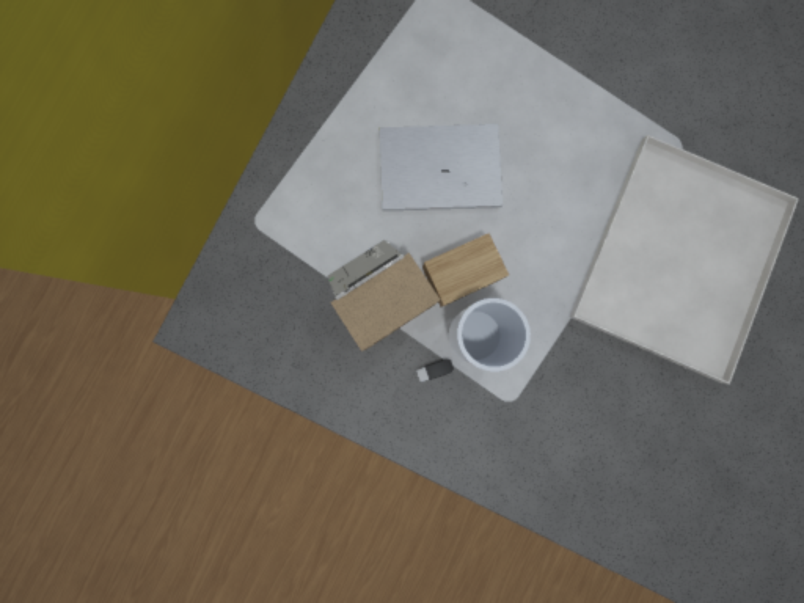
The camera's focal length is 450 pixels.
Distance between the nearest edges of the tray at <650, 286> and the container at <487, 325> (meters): 0.093
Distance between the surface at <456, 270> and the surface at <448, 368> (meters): 0.130
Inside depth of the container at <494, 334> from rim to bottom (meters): 0.116
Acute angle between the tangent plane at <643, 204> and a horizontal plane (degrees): 0
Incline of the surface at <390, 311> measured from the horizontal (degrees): 0
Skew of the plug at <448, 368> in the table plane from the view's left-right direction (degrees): 19
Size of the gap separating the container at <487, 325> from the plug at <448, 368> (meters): 0.010
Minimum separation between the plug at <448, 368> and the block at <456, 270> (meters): 0.069
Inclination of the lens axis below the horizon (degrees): 85
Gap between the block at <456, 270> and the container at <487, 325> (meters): 0.015
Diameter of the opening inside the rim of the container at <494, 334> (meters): 0.071
